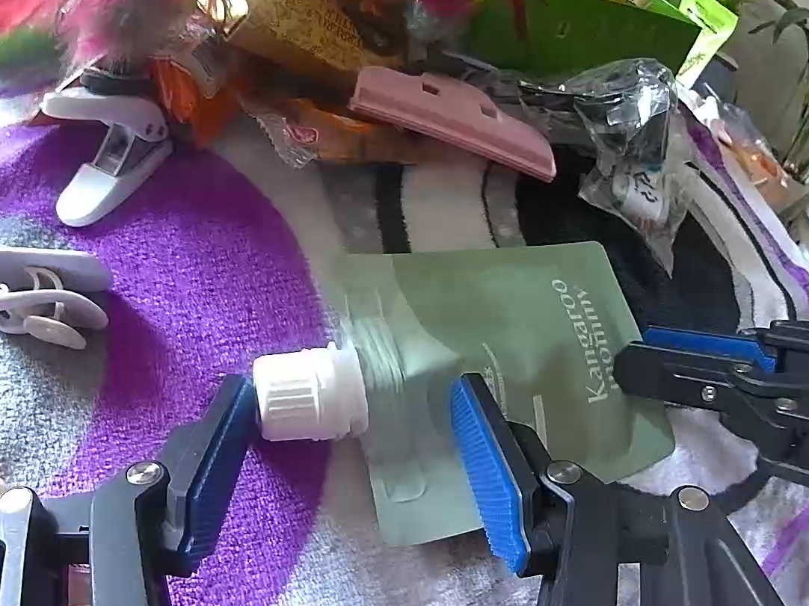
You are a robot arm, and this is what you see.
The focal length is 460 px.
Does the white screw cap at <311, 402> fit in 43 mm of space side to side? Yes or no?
yes

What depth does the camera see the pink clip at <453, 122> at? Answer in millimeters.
189 mm

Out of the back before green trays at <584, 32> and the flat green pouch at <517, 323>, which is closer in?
the flat green pouch

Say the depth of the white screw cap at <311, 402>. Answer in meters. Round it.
0.11 m

